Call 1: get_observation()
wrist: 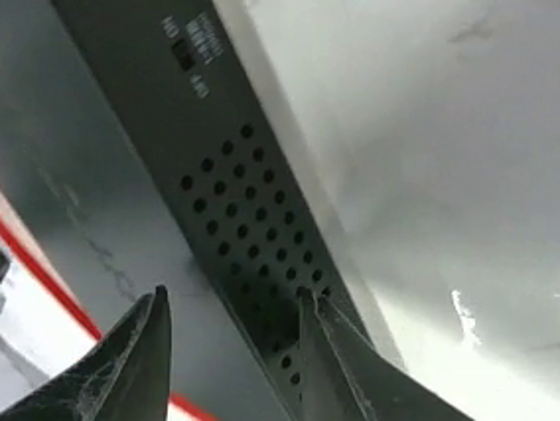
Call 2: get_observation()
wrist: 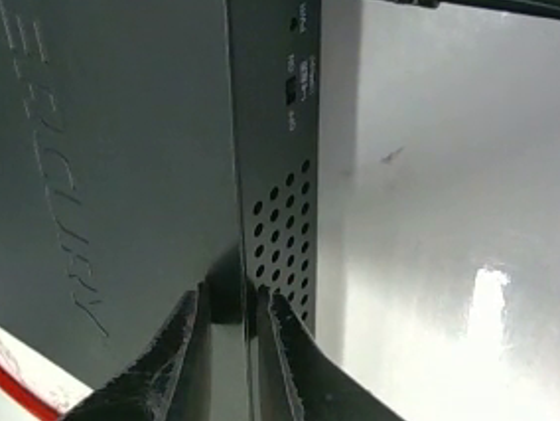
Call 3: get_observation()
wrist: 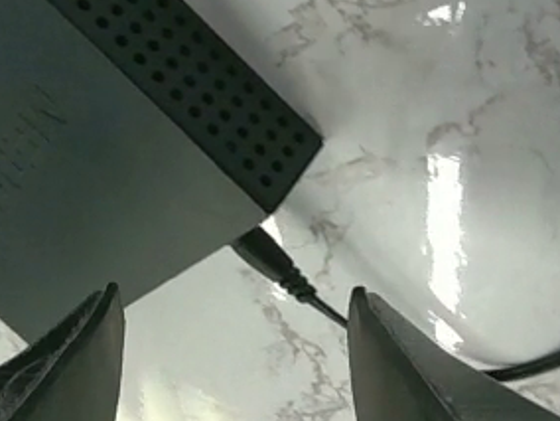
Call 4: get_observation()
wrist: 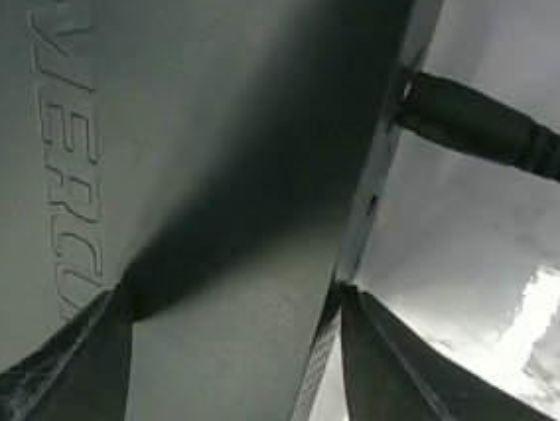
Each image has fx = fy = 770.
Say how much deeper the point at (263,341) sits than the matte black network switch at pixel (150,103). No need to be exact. Approximately 3cm.
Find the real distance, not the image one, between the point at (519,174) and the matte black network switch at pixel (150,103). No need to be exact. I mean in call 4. Approximately 6cm.
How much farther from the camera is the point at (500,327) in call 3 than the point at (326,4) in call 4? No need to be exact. 9cm.
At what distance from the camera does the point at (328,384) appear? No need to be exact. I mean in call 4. Approximately 18cm.
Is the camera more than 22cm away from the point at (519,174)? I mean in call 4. No.
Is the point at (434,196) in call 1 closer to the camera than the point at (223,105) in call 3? Yes.
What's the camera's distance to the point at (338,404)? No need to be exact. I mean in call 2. Approximately 9cm.
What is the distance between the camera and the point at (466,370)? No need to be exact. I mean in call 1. Approximately 15cm.
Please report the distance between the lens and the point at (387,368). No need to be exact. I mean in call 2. Approximately 17cm.
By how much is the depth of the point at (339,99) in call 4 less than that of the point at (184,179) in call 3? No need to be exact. 6cm.
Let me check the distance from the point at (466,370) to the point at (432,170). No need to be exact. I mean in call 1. Approximately 5cm.
